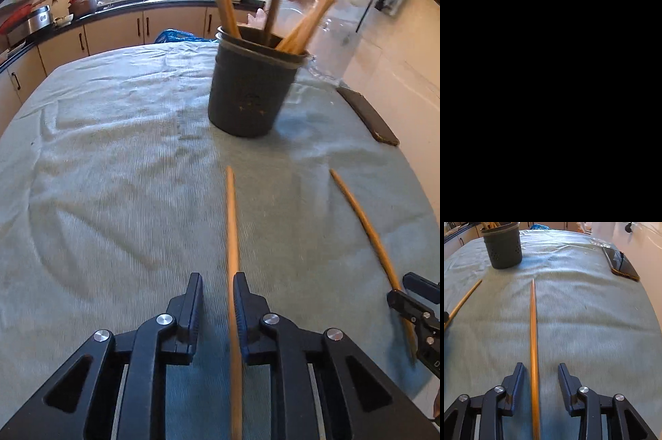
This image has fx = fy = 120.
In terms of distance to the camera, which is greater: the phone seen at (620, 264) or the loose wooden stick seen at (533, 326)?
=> The phone is the farther one.
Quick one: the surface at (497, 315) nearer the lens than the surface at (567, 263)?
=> yes
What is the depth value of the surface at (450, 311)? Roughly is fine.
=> Approximately 163 mm.
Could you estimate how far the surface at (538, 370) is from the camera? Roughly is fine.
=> 125 mm, roughly.
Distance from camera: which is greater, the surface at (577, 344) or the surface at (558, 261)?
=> The surface at (558, 261), it's more distant.
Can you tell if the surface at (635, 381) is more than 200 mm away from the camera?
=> no
